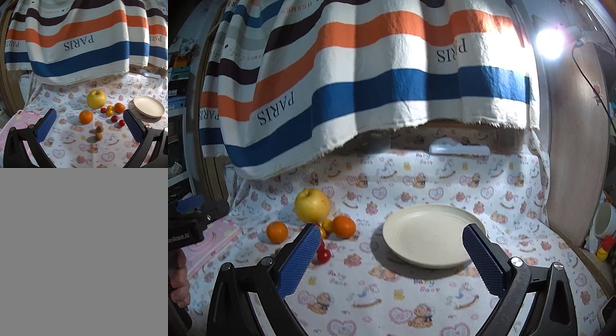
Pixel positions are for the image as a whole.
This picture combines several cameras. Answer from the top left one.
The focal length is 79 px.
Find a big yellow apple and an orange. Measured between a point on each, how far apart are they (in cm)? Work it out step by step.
Big yellow apple: pixel (96, 98), depth ~ 31.3 cm
Orange: pixel (85, 116), depth ~ 25.0 cm
Gap in the image plane ~ 6.5 cm
Depth gap = 31.3 - 25.0 = 6.3 cm
Distance = sqrt(gap in the image plane**2 + depth gap**2) = sqrt(6.5**2 + 6.3**2) = 9.1 cm
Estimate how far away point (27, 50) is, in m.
0.226
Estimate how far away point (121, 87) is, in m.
0.387
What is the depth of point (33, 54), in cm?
23.6
